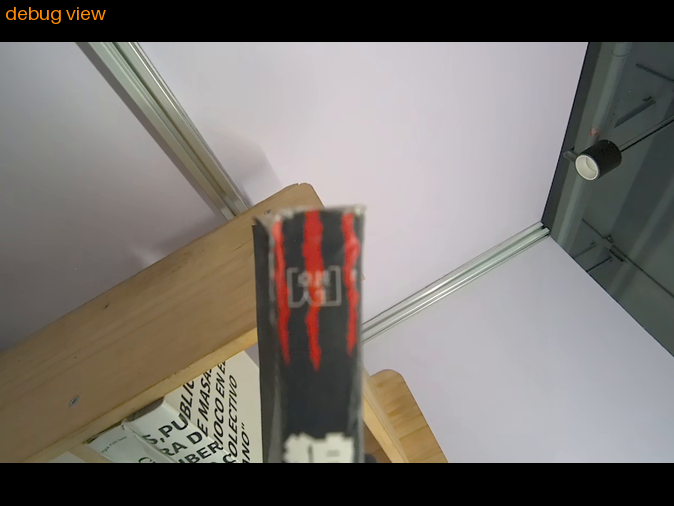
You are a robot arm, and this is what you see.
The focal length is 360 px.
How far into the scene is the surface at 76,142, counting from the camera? About 0.37 metres.
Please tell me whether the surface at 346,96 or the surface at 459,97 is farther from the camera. The surface at 459,97.
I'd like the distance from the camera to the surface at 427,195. About 0.64 metres.
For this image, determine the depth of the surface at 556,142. About 0.68 metres.
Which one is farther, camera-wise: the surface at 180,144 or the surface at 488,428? The surface at 488,428.
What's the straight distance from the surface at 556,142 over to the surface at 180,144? About 0.65 metres.
